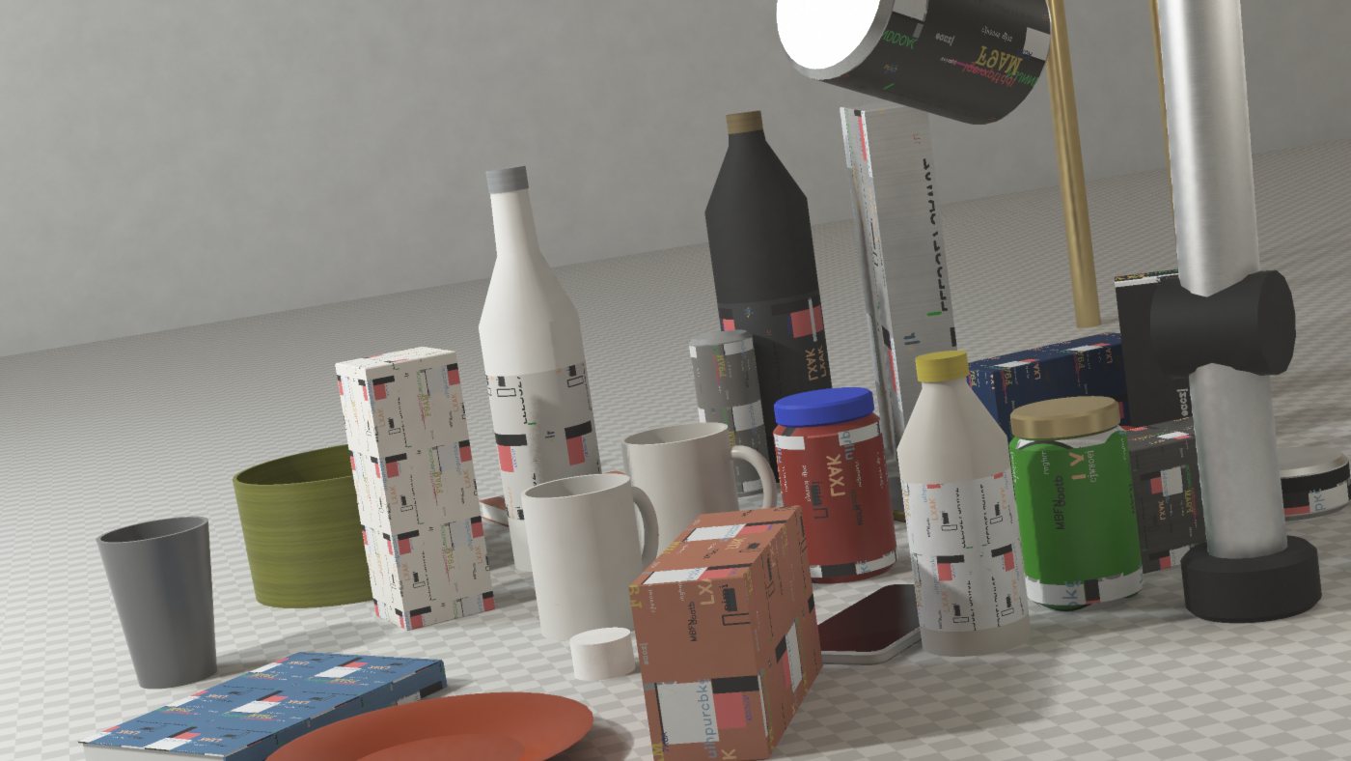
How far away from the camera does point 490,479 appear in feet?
7.094

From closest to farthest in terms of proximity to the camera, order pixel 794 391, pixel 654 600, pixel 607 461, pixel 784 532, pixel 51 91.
1. pixel 654 600
2. pixel 784 532
3. pixel 794 391
4. pixel 607 461
5. pixel 51 91

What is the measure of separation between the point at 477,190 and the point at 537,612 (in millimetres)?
2925

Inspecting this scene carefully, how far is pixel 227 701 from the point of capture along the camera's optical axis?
1.397m

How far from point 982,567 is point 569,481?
342 millimetres

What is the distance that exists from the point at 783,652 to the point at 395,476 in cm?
42.6

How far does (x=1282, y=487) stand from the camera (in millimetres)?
1541

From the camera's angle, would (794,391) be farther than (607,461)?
No

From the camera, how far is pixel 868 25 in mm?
984

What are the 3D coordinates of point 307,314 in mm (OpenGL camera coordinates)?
(-679, 122, -4234)

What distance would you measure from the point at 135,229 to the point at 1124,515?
3.200m

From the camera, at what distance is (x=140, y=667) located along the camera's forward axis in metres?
1.530

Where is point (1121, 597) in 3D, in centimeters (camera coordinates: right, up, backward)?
(27.0, -13.1, -138.7)

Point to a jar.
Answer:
(1075, 504)

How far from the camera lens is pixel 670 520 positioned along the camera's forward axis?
5.400 feet

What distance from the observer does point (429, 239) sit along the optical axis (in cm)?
444.0

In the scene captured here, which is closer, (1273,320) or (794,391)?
(1273,320)

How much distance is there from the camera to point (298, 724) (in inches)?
52.14

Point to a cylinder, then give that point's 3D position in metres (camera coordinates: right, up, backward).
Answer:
[602,654], at (-0.044, -0.166, -1.389)
